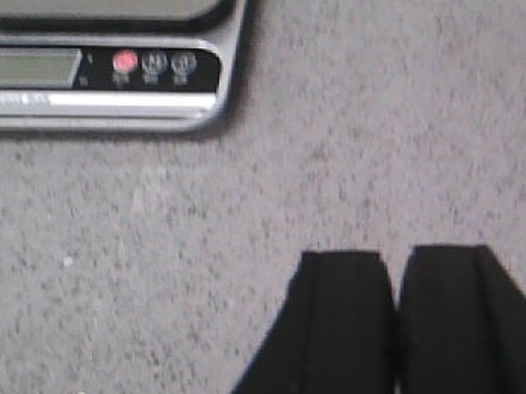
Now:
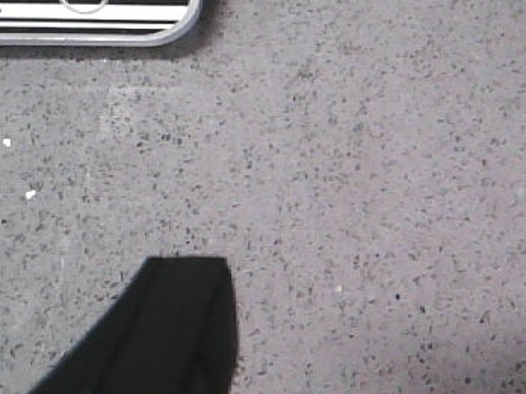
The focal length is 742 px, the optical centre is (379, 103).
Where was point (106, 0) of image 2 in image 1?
[144, 92]
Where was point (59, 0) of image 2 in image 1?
[103, 91]
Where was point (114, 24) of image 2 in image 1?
[150, 111]
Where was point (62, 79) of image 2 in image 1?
[101, 160]
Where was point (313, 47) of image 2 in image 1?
[326, 132]
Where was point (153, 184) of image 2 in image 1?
[179, 252]
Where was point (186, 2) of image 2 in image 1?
[215, 92]
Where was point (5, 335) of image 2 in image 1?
[40, 389]
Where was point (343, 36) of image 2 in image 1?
[353, 123]
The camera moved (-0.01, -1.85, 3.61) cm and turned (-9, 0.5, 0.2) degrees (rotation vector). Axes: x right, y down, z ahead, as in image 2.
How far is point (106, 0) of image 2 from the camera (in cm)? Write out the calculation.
Match in image 1: (144, 92)
Lens distortion: small
Corrected for the turn = (144, 92) rotated by (9, -0.5, -0.2) degrees = (133, -25)
Shift in x = 133 - 106 = 27 px
Pixels from centre = 133 - 379 = -246 px
Depth = (focal length × move right - pixels from centre × move ahead) / shift = (742 × (-0.01) - (-246) × 3.61) / 27 = (-7.42 - (-888.06)) / 27 = 880.64 / 27 = 32.6 cm
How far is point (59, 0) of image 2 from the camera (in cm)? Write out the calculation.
Match in image 1: (103, 91)
Lens distortion: small
Corrected for the turn = (103, 91) rotated by (9, -0.5, -0.2) degrees = (91, -26)
Shift in x = 91 - 59 = 32 px
Pixels from centre = 91 - 379 = -288 px
Depth = (focal length × move right - pixels from centre × move ahead) / shift = (742 × (-0.01) - (-288) × 3.61) / 32 = (-7.42 - (-1039.68)) / 32 = 1032.26 / 32 = 32.3 cm
